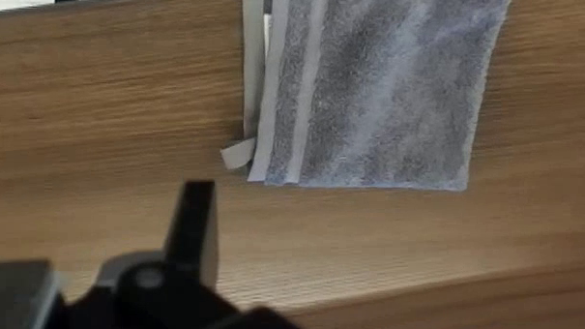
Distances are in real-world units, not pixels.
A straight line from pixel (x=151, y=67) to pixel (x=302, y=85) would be 11.2 centimeters long.
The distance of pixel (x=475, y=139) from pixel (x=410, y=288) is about 14.7 centimeters.
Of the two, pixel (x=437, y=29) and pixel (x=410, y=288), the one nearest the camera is pixel (x=437, y=29).
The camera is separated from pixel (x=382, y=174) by 54.3 centimeters.
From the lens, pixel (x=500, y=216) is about 58.3 centimeters away.
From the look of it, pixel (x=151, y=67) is 52.0 centimeters from the camera.
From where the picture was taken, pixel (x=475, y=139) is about 54.9 centimeters away.
